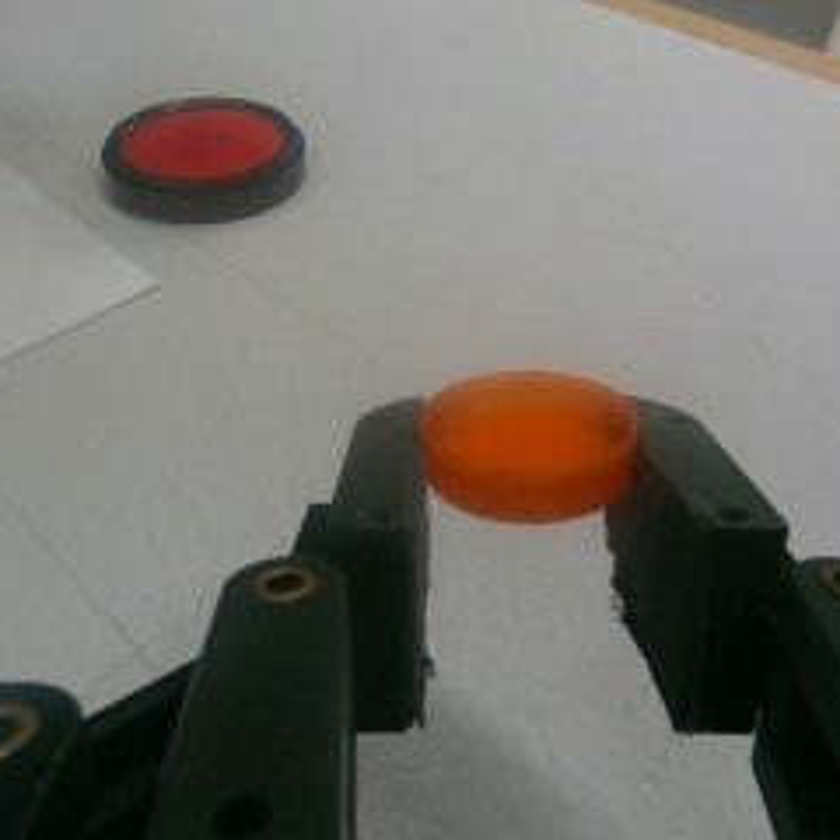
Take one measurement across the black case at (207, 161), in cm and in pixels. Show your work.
Actual span ~ 6.7 cm
Opposite edges: (103, 161), (302, 161)
Span in the image = 302 - 103 = 199 px
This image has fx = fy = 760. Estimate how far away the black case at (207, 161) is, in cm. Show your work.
Depth = focal length * actual span / span in the image = 760 * 6.7 / 199 = 25.6 cm
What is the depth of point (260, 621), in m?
0.06
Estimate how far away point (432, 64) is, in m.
0.35
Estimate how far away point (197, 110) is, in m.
0.28
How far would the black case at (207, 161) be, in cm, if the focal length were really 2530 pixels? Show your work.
Depth = focal length * actual span / span in the image = 2530 * 6.7 / 199 = 85.2 cm
